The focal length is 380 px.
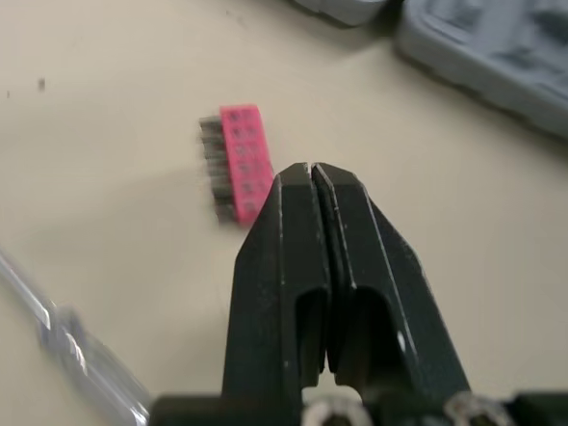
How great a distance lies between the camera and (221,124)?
0.592 ft

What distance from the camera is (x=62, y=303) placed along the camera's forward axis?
14.9 cm

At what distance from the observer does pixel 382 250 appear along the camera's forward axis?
6.4 cm

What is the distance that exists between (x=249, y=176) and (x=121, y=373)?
0.093m

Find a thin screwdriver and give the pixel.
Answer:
(65,331)

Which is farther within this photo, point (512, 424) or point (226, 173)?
point (226, 173)

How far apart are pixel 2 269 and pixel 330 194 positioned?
148 millimetres

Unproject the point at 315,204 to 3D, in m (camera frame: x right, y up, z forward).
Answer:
(0.006, 0.002, 0.071)

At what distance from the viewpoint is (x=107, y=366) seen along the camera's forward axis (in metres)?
0.143

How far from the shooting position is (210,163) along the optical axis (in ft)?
0.586

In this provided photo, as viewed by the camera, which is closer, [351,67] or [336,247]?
[336,247]

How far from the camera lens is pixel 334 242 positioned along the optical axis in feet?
0.213

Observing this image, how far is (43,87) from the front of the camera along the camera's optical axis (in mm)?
192

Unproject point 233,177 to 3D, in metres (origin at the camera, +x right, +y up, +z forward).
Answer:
(-0.022, 0.016, 0.168)

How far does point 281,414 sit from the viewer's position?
2.00 inches

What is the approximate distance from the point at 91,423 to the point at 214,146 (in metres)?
0.122

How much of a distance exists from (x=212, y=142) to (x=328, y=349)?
0.446 ft

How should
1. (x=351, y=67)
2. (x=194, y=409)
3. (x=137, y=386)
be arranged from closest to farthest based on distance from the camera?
(x=194, y=409)
(x=137, y=386)
(x=351, y=67)
